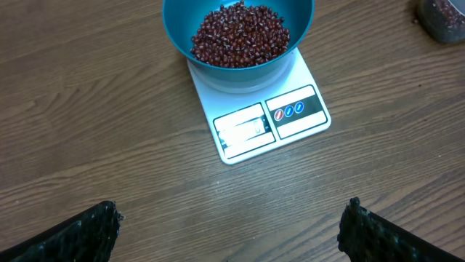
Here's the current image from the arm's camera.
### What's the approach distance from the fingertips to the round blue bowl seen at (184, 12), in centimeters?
26.1 cm

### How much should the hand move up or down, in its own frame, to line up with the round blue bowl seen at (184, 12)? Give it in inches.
3.0 in up

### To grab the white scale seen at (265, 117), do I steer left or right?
right

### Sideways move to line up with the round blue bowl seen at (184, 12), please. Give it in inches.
2.4 in to the left

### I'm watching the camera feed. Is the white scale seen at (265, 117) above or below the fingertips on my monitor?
above

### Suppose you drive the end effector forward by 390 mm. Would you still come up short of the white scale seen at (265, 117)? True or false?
false

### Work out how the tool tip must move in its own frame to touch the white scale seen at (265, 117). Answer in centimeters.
4.2 cm to the right; 4.7 cm down; 21.4 cm forward

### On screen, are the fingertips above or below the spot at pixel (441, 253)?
above

